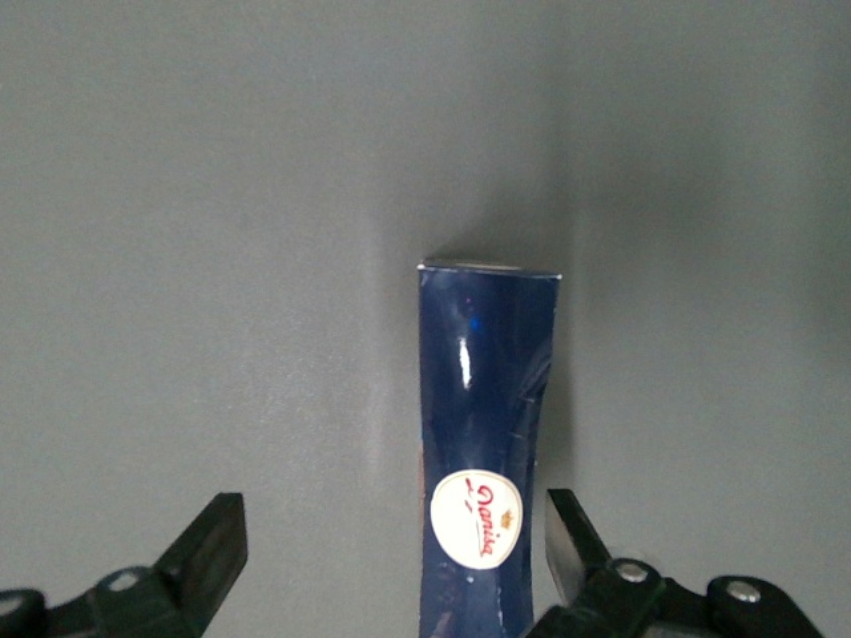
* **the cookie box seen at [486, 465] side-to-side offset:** Right 2.9 cm.
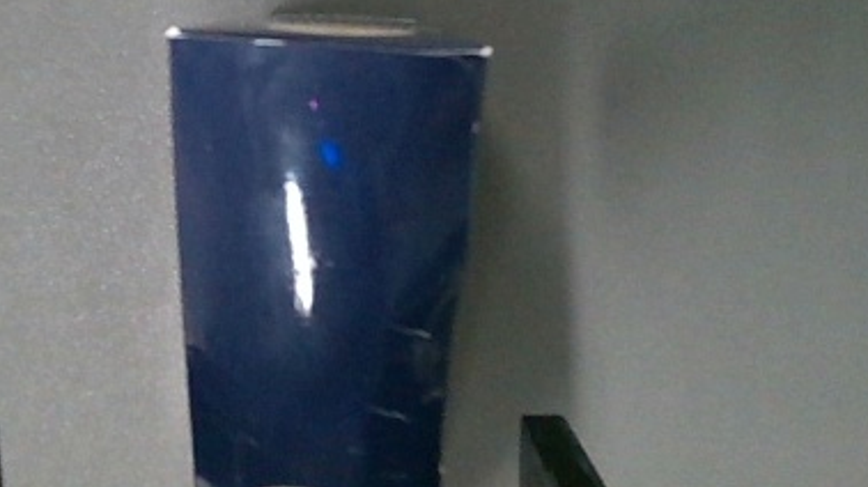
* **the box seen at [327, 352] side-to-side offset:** Right 1.3 cm.
